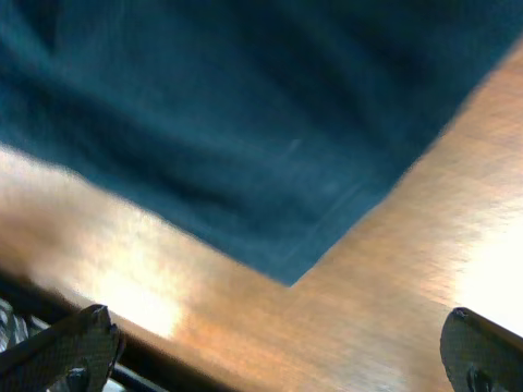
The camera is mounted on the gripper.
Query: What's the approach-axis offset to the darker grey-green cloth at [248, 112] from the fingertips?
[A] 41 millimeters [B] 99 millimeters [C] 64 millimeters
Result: B
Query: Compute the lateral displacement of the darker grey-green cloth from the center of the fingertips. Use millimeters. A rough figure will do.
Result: left by 14 millimeters
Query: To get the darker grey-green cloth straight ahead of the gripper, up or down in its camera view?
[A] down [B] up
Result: B
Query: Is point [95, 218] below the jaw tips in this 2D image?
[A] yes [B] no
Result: B
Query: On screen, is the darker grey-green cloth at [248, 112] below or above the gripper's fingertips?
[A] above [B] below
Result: A
